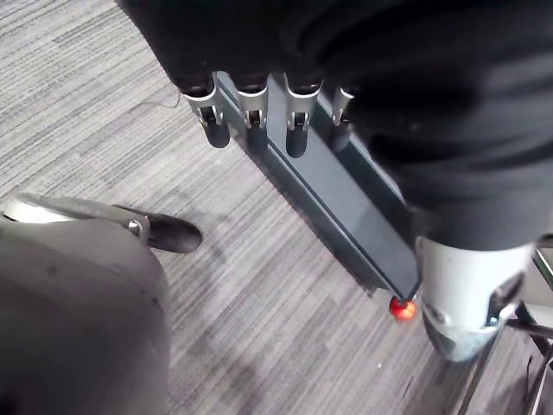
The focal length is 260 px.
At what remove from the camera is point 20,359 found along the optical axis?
3.42 inches

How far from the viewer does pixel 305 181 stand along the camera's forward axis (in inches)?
19.97

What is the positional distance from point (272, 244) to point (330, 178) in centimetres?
20.9

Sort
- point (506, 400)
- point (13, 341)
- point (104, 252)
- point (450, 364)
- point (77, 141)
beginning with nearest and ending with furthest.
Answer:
point (13, 341) → point (104, 252) → point (77, 141) → point (450, 364) → point (506, 400)

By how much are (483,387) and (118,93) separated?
1251mm

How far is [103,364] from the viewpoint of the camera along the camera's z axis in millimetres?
119

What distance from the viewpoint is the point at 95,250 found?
205 millimetres

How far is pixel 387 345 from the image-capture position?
0.690m

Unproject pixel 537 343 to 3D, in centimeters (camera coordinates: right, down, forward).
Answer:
(88.3, 44.9, 90.8)

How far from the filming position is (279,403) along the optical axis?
22.88 inches

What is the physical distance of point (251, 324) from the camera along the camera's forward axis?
1.917ft

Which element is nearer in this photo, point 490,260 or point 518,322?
point 490,260

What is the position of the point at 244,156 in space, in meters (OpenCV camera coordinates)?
(-0.093, -0.140, 0.623)

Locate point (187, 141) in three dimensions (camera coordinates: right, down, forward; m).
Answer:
(-0.213, -0.163, 0.582)

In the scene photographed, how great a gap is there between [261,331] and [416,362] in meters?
0.448

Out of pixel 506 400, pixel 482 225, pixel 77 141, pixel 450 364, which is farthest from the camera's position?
pixel 506 400

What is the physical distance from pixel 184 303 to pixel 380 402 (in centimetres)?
54.8

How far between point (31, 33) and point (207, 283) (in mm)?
599

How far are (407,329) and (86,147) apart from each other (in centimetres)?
87.1

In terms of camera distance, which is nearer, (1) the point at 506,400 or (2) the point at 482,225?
(2) the point at 482,225

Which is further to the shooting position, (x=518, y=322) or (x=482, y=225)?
(x=518, y=322)

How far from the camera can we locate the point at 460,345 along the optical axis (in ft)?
0.327

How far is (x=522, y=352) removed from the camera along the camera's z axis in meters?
0.878
